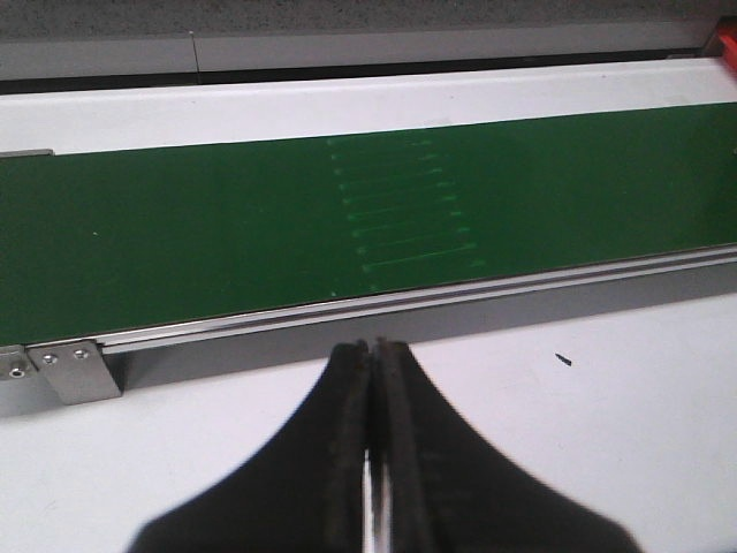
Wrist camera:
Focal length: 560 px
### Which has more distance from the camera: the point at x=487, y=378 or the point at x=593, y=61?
The point at x=593, y=61

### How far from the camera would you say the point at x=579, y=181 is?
Approximately 42.3 cm

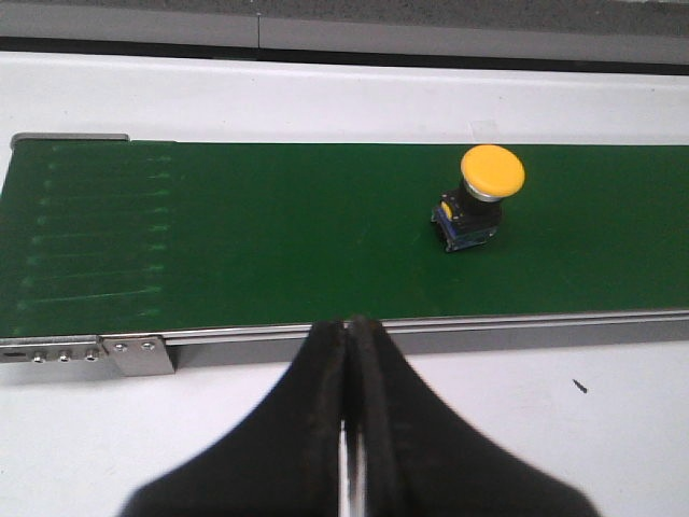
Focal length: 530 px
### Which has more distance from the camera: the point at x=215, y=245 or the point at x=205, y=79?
The point at x=205, y=79

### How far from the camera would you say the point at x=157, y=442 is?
Approximately 34.6 cm

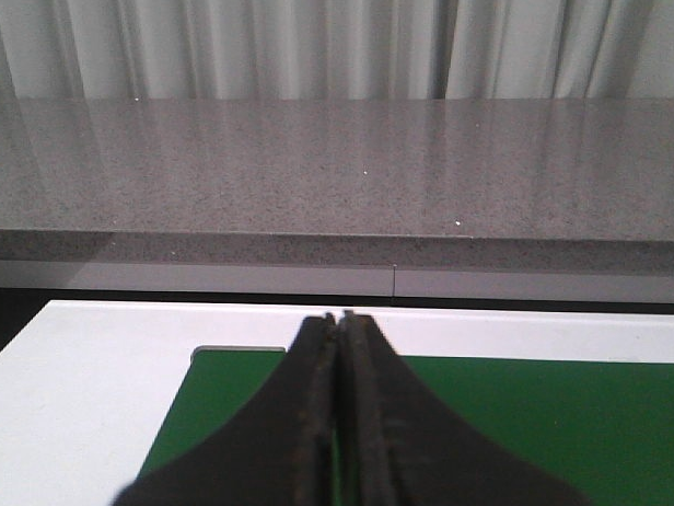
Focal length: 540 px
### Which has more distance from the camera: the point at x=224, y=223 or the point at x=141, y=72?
The point at x=141, y=72

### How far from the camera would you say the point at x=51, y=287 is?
Approximately 65.8 cm

